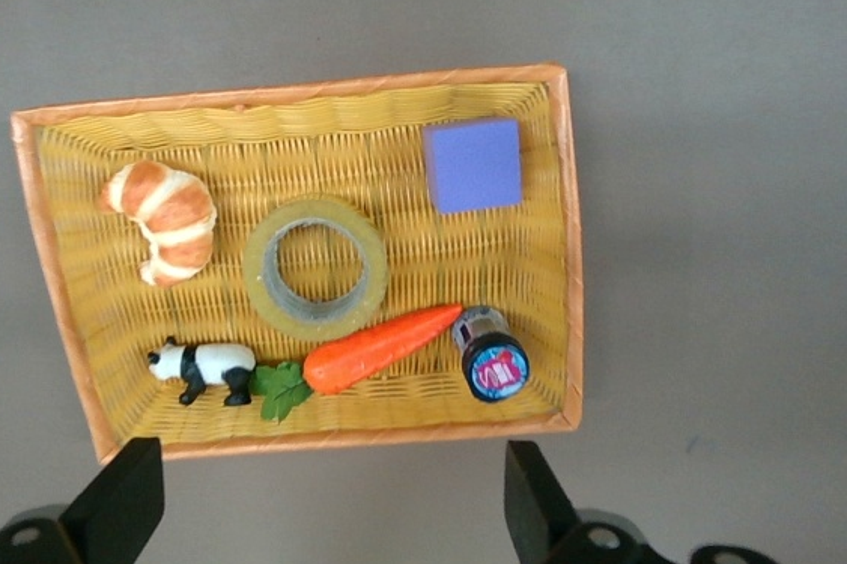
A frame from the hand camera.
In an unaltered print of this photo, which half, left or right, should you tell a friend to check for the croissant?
Left

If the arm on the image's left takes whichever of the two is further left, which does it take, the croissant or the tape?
The croissant

